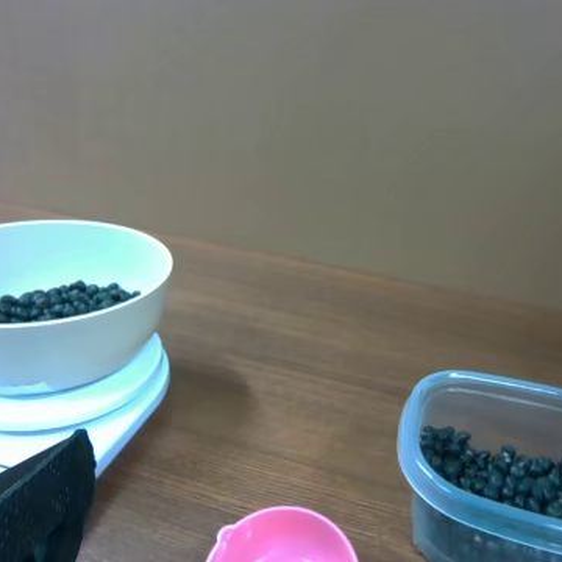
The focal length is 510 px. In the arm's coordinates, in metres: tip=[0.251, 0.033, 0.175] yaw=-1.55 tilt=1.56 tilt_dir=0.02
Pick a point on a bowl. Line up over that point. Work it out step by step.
Bowl: at (25, 297)
Where the gripper would land: below the image
Offset right in the image ~ -0.233 m
Offset up in the image ~ 0.274 m
Image right, in the arm's axes = (cos(yaw), sin(yaw)) = (cos(-1.55), sin(-1.55)) = (0.021, -1.000)
Image up, in the arm's axes = (-sin(yaw), cos(yaw)) = (1.000, 0.021)
Move = offset right * image right + offset up * image up = -0.233 * (0.021, -1.000) + 0.274 * (1.000, 0.021) = (0.269, 0.239) m
New position = tip + move = (0.251, 0.033) + (0.269, 0.239) = (0.520, 0.272) m
Distance to move = sqrt(0.269**2 + 0.239**2) = 0.360 m
Lined up to begin with (within 0.02 m)? 0.360 >= 0.02, so no
